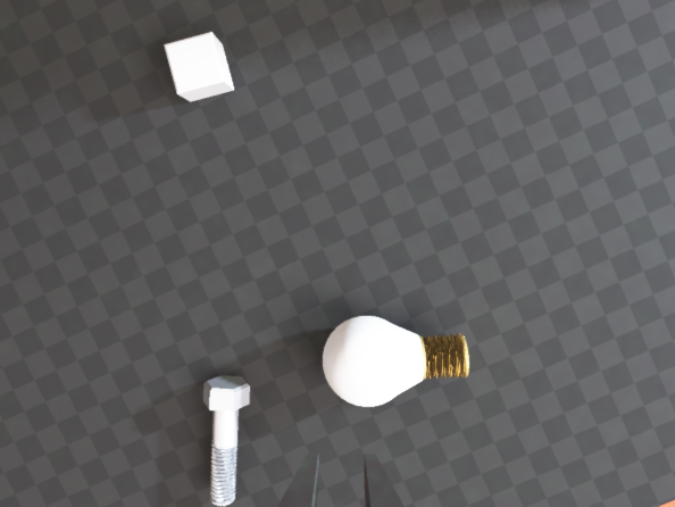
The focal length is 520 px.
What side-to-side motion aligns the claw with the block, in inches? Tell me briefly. Around 3.2 inches to the left.
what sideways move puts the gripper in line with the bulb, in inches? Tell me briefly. 1.0 inches to the right, more or less.
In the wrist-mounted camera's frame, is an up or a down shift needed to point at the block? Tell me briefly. Up in the wrist-cam view.
